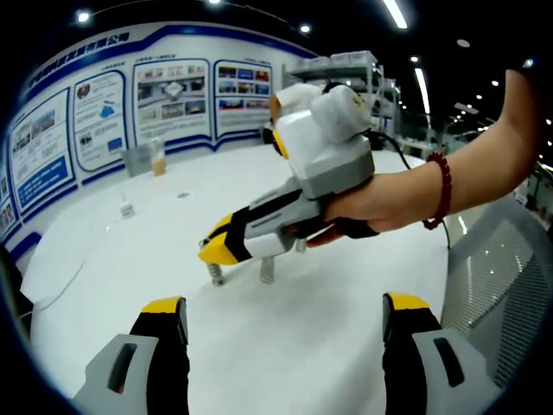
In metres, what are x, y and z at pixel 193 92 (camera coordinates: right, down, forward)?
(-1.034, -1.412, 1.658)

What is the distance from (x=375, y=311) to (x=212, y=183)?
53.8cm

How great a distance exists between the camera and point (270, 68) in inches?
85.84

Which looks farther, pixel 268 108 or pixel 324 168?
pixel 268 108

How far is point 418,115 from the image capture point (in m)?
3.907

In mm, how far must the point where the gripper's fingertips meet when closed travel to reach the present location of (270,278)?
102

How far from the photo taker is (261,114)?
2.453m

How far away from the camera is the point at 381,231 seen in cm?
15.4

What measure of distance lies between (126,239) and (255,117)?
2.575 metres

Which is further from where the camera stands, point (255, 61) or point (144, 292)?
point (255, 61)

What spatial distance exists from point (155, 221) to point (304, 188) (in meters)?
0.366

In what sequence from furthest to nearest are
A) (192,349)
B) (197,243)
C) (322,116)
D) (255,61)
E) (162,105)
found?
1. (255,61)
2. (162,105)
3. (197,243)
4. (192,349)
5. (322,116)

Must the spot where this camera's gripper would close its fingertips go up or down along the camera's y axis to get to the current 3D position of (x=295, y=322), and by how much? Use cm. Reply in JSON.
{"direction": "down", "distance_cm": 5.4}

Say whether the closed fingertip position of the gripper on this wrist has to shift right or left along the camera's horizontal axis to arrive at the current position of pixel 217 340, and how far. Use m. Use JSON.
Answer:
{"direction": "left", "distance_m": 0.066}

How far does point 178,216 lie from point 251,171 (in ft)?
1.165

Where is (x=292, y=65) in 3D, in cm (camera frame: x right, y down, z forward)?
(19.3, -250.7, 239.4)

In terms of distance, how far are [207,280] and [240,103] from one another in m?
2.539

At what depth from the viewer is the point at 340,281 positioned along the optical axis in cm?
20.9

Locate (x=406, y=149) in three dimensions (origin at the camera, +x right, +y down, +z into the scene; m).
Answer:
(3.727, -1.871, 4.295)

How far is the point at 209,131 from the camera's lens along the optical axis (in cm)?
204.1

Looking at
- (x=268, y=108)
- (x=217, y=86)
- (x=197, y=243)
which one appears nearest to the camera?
(x=197, y=243)

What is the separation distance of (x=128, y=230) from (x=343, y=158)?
43.5cm

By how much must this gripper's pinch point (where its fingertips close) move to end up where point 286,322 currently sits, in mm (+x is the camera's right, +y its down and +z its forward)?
(2, 54, 48)

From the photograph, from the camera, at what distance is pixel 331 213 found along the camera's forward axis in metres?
0.140

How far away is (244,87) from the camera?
2.070 m

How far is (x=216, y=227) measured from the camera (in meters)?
0.191

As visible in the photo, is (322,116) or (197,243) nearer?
(322,116)
